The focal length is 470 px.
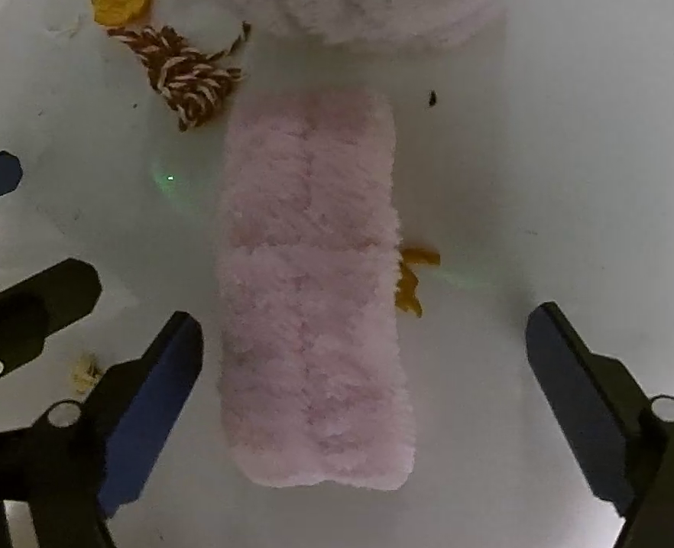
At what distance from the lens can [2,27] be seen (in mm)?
176

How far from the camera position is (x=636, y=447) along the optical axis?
0.214ft

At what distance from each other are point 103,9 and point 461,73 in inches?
5.40

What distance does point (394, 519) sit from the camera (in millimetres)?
138

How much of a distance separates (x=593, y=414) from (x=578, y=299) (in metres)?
0.044

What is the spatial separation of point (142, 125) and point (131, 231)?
1.49 inches

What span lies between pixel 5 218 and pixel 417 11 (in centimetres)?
20.3

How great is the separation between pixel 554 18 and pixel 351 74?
0.061 m

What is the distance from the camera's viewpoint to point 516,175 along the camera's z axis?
11.5 cm

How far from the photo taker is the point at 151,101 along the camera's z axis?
14.8 centimetres

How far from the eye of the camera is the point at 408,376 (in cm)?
13.1

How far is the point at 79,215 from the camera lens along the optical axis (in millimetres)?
164

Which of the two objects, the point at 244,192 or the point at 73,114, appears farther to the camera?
the point at 73,114

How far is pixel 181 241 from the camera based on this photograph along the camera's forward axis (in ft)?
0.491

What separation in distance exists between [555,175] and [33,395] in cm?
23.6

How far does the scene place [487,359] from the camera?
0.124 metres

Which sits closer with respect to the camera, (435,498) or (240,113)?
(240,113)

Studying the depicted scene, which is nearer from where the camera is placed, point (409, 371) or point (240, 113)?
point (240, 113)

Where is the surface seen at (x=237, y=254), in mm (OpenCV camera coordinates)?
(-21, -4, 99)

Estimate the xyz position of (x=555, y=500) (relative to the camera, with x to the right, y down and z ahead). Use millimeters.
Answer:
(65, 73, 122)

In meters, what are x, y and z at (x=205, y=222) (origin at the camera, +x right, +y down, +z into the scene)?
(-0.042, -0.016, 0.146)
